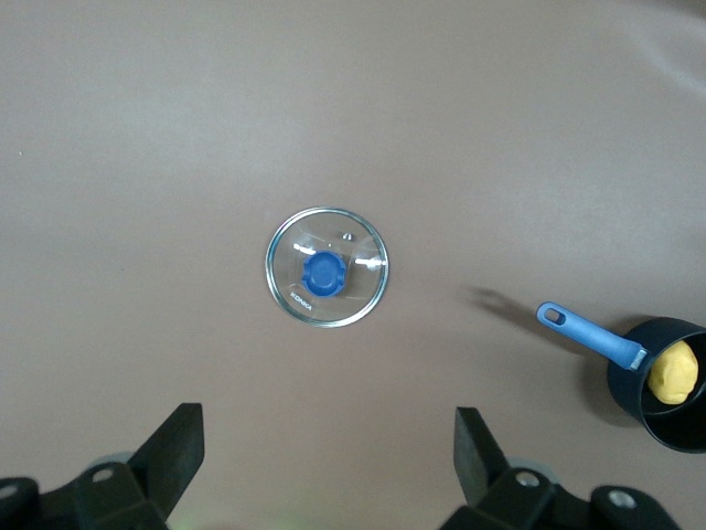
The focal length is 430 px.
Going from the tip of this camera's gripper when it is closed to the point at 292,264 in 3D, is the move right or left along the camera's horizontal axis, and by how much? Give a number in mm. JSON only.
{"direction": "left", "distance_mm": 80}

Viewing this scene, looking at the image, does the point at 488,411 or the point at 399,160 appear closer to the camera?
the point at 399,160

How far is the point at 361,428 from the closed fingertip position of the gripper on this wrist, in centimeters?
51.8

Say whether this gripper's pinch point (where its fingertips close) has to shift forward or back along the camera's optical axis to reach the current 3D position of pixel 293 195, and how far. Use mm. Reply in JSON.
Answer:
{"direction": "forward", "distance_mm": 432}

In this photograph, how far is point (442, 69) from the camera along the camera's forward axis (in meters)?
0.57

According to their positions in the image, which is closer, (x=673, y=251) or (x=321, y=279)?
(x=321, y=279)

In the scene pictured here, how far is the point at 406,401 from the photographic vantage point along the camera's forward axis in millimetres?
643

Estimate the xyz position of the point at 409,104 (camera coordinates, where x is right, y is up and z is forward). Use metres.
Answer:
(0.072, 0.224, 0.578)

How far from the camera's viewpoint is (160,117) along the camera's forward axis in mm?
579

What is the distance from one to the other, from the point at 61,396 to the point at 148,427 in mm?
138

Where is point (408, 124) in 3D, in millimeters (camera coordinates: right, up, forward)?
(71, 198, 582)

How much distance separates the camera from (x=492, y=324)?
625 mm

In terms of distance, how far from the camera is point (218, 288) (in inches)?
24.28

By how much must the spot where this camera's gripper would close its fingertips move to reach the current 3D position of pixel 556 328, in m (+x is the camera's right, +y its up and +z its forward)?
(0.259, -0.011, 0.365)

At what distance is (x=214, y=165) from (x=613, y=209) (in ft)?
1.85

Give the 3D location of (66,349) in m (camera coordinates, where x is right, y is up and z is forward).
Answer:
(-0.431, -0.119, 0.631)

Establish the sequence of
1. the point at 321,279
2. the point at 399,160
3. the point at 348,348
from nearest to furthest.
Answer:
the point at 321,279 → the point at 399,160 → the point at 348,348

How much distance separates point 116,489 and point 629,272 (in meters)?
0.69

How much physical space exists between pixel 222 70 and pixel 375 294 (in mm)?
370

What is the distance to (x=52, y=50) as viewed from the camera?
0.57 metres

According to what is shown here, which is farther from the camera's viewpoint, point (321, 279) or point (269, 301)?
point (269, 301)

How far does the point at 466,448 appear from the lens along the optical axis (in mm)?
136

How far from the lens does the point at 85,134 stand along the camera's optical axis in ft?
1.91

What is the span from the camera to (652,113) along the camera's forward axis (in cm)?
58.0

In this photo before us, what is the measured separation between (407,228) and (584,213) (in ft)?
0.82

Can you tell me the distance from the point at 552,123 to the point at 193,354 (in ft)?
1.99

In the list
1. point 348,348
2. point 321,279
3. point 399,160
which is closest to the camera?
point 321,279
